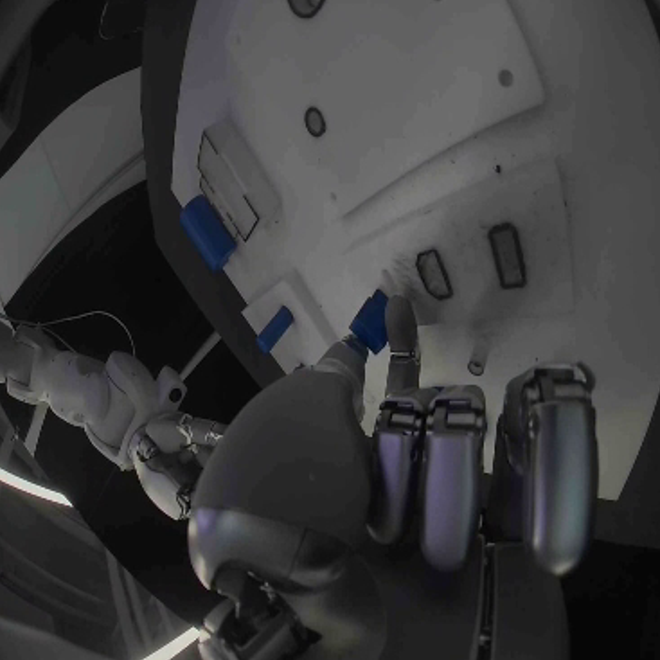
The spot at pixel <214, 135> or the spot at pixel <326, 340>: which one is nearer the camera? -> the spot at pixel <214, 135>
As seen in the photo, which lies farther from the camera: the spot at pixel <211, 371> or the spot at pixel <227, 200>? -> the spot at pixel <211, 371>
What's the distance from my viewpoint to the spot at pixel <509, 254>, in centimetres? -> about 8.1 cm
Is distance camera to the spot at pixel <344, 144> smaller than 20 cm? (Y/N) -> Y
